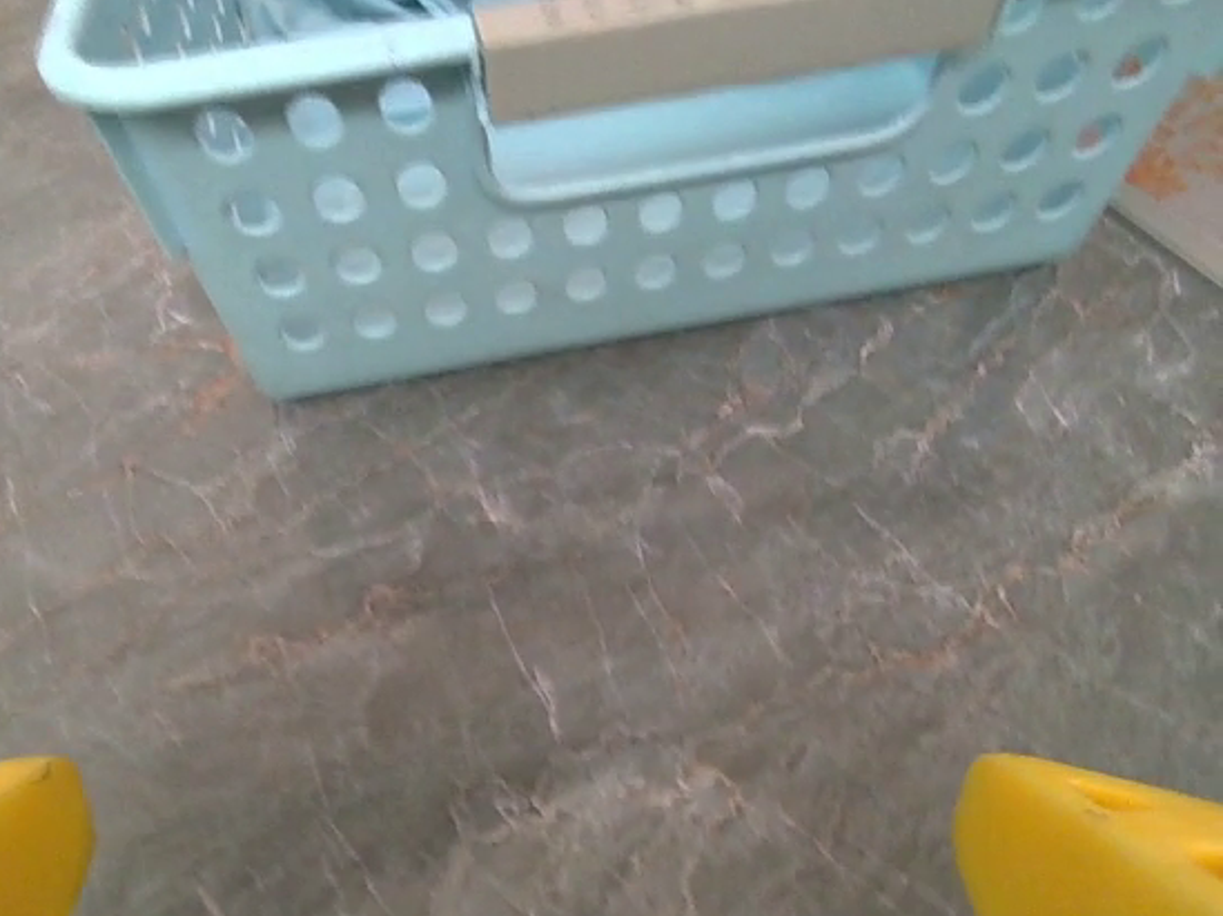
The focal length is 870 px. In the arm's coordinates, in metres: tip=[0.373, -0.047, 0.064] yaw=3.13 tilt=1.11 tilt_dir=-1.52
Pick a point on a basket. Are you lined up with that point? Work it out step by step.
Basket: at (644, 190)
Going straight down, the gripper lands at: (558, 898)
Offset right in the image ≈ 0.022 m
Offset up in the image ≈ 0.108 m
Image right, in the arm's axes = (cos(yaw), sin(yaw)) = (cos(3.13), sin(3.13)) = (-1.000, 0.012)
Image up, in the arm's axes = (-sin(yaw), cos(yaw)) = (-0.012, -1.000)
Move = offset right × image right + offset up × image up = 0.022 × (-1.000, 0.012) + 0.108 × (-0.012, -1.000) = (-0.023, -0.108) m
New position = tip + move = (0.373, -0.047) + (-0.023, -0.108) = (0.350, -0.155) m
Distance to move = √((-0.023)² + (-0.108)²) = 0.110 m
Lined up (within 0.02 m)? 0.110 ≥ 0.02, so no
